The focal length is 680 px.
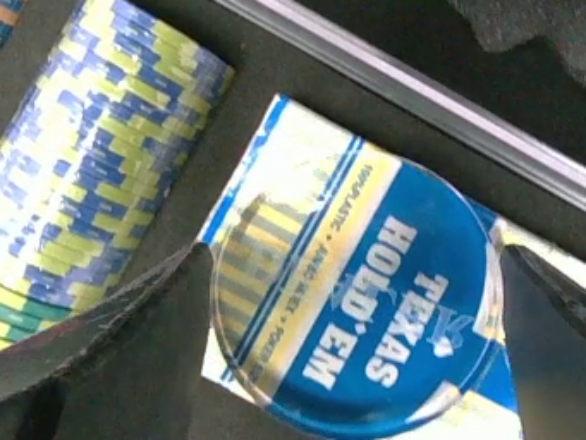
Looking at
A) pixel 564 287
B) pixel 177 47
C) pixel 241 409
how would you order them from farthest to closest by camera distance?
pixel 241 409
pixel 177 47
pixel 564 287

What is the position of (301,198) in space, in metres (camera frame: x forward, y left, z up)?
(0.150, -0.002, 0.005)

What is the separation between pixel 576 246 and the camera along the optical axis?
0.153 metres

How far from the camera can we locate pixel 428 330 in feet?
0.496

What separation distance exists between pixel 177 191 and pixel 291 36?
0.045 m

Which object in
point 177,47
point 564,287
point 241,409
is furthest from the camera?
point 241,409

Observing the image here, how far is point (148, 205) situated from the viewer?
0.160m

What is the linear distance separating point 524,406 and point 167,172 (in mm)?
92

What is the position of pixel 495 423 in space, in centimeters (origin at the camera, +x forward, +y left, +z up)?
(15.5, -4.7, -4.7)

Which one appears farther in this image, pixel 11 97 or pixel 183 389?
pixel 11 97

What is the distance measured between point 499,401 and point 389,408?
0.085 feet

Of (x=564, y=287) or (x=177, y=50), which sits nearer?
(x=564, y=287)

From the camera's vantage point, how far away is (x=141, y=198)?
157 mm

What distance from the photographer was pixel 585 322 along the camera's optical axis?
9.6 cm

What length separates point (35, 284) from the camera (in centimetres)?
15.4

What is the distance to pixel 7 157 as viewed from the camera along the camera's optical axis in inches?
6.03

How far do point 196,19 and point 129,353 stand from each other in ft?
0.292

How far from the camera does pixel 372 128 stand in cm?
15.7

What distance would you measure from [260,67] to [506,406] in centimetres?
9.8

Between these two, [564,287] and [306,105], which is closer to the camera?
[564,287]

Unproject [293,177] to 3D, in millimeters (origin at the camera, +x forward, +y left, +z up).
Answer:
(151, 0, 9)

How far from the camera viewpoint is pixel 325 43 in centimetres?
15.7

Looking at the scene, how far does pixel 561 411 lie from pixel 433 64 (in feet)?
0.269
